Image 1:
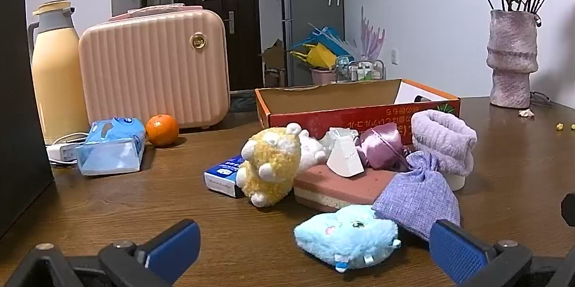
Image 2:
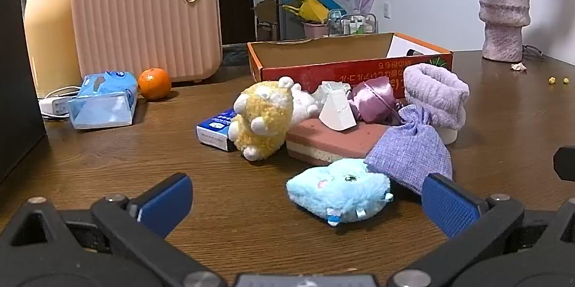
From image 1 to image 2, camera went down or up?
Down.

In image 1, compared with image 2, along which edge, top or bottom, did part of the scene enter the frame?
Top.

